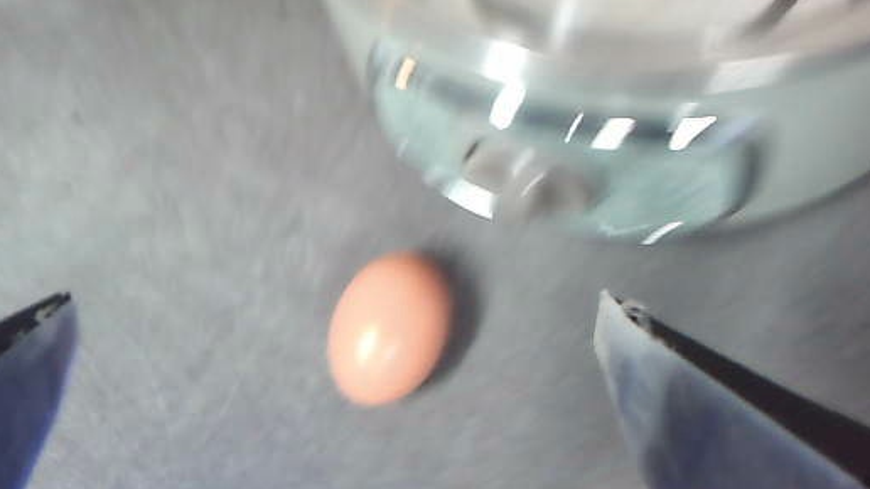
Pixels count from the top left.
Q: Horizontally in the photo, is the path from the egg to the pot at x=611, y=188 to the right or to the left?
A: right
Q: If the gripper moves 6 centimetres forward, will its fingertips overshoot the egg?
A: no
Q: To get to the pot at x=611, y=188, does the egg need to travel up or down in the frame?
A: up
